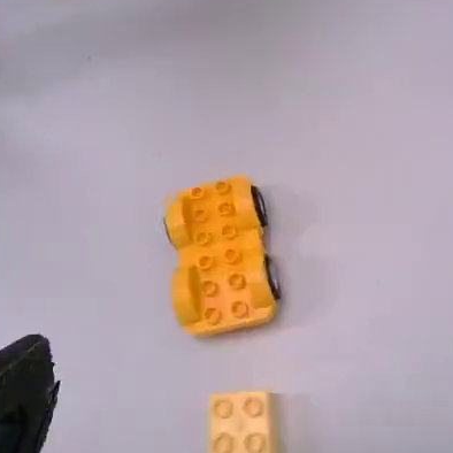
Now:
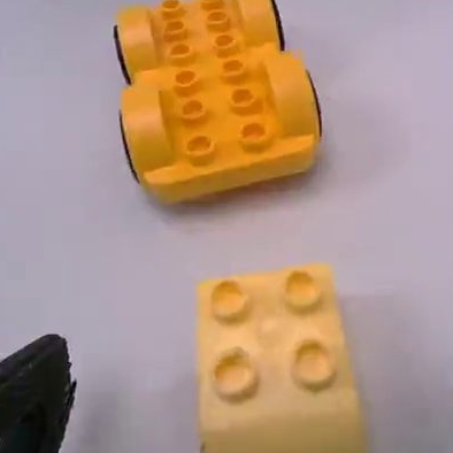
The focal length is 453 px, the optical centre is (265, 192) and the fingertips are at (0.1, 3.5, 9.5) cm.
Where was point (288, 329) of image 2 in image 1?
[246, 423]
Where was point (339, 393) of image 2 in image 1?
out of view
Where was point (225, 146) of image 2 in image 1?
[225, 314]
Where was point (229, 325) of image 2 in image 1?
[222, 419]
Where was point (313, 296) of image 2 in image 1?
[257, 409]
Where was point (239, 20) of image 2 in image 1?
[236, 211]
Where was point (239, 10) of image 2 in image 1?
[235, 204]
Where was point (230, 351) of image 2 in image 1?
[221, 433]
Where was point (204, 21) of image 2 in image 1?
[216, 210]
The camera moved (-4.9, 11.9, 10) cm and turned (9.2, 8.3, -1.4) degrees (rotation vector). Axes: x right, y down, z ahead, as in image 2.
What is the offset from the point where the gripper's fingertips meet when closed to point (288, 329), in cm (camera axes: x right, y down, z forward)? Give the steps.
Match in image 1: (246, 423)
Lens distortion: small
With the camera's turn undone = (246, 423) rotated by (-9.2, -8.3, 1.4) degrees = (166, 528)
Parallax in y = 528 - 329 = 199 px
Pixels from centre = 528 - 192 = 336 px
Depth = (focal length * move down - pixels from centre * move ahead) / parallax = (453 * 11.9 - 336 * 10) / 199 = (5390.7 - 3360) / 199 = 2030.7 / 199 = 10.2 cm
Right of the camera = (x - centre x) * depth / focal length = (288 - 265) * 10.2 / 453 = 0.5 cm
Down from the camera = (y - centre y) * depth / focal length = (329 - 192) * 10.2 / 453 = 3.1 cm
From the fingertips = (right, down, depth) - fingertips = (0.5, 3.1, 10.2) - (0.1, 3.5, 9.5) = (0.4, -0.4, 0.7) cm
Would closing now pinch that exact spot? maybe
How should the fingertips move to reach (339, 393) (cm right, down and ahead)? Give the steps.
Match in image 1: out of view, so can't triangulate
Depth by eye: about 9.2 cm
Right of the camera = (x - centre x) * depth / focal length = (339 - 265) * 9.2 / 453 = 1.5 cm
Down from the camera = (y - centre y) * depth / focal length = (393 - 192) * 9.2 / 453 = 4.1 cm
From the fingertips = (right, down, depth) - fingertips = (1.5, 4.1, 9.2) - (0.1, 3.5, 9.5) = (1.4, 0.6, -0.3) cm
Would closing now pinch that exact spot? yes
